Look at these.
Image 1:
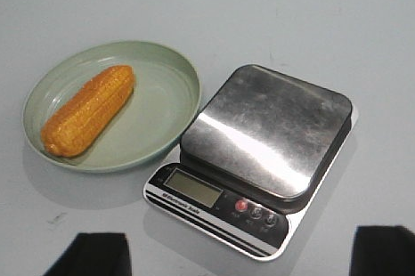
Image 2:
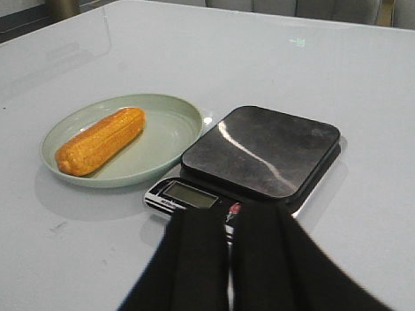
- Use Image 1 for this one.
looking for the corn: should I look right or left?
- left
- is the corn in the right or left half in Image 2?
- left
